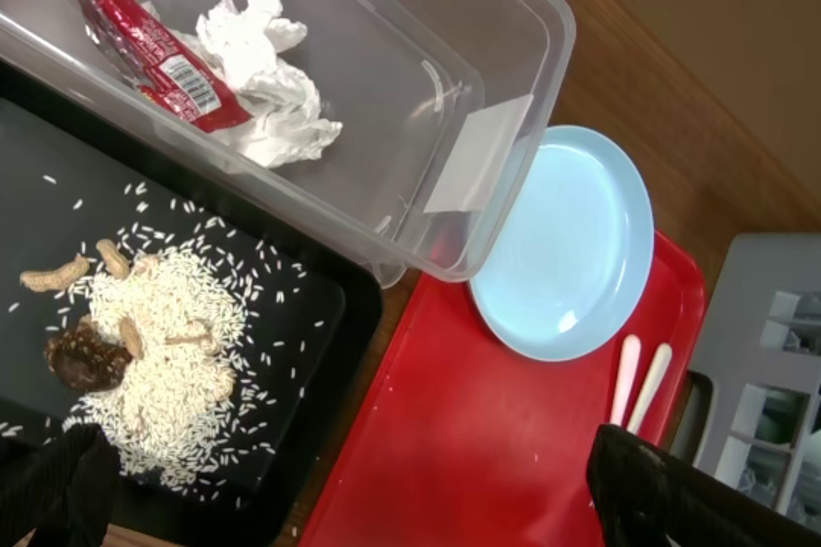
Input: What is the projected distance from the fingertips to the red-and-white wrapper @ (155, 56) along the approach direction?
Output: 7.8 inches.
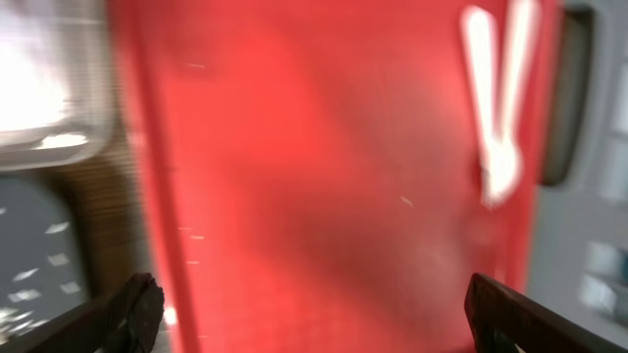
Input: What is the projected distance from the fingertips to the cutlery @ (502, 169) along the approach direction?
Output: 6.4 inches.
